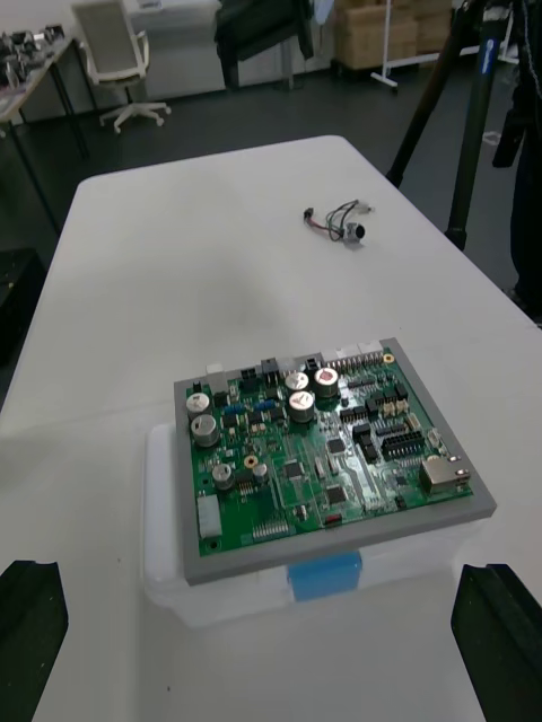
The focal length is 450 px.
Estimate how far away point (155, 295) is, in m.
0.738
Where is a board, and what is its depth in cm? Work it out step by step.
Pixel: (375, 442)
Opposite edges: (192, 468), (429, 416)
Apparent span = sqrt((429 - 192)**2 + (468 - 416)**2) = 243 px
Actual span ~ 17.0 cm
Depth = focal length * actual span / apparent span = 450 * 17.0 / 243 = 31.5 cm
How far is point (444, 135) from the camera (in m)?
3.322
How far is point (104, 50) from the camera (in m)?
3.616
